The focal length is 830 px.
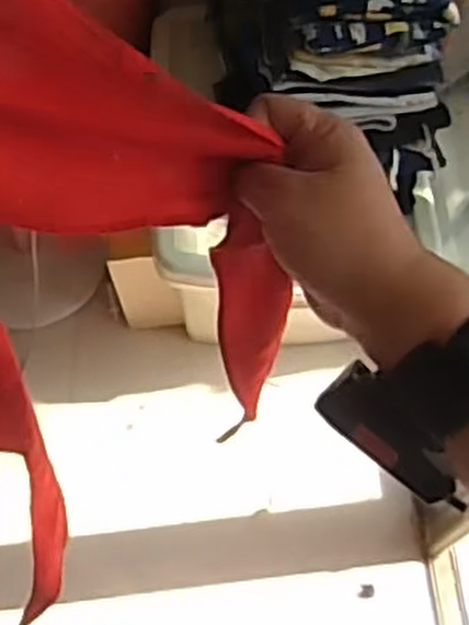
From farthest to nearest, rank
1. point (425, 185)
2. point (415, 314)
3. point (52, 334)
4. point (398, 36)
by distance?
1. point (52, 334)
2. point (425, 185)
3. point (398, 36)
4. point (415, 314)

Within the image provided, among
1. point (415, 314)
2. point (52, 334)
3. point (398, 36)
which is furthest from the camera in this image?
point (52, 334)

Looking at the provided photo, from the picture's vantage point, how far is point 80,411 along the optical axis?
1548 mm

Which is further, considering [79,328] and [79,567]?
[79,328]

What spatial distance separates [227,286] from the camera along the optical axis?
0.479 metres

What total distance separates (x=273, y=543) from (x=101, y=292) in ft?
1.750

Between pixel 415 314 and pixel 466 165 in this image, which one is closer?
pixel 415 314

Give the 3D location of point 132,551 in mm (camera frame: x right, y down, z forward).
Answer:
(-179, 396, 1473)

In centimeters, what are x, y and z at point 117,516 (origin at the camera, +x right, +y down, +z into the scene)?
(-21.2, 35.4, 153.2)

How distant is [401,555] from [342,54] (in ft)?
2.704

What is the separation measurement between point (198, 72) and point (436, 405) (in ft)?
3.908

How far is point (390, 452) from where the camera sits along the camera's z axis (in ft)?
1.383

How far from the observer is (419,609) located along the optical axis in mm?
1456

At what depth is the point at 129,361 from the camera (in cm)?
165.5

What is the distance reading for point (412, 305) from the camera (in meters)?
0.370

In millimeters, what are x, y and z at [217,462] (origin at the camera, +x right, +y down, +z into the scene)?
(-36, 259, 1543)

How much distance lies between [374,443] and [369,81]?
2.874 feet

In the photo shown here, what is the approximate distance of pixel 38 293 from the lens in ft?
5.020

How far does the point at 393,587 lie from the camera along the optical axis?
1.463 m

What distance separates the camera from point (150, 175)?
0.387 m

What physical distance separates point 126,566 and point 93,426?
0.241 m

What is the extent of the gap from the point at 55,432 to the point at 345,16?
88.4 centimetres

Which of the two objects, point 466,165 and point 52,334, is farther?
point 52,334
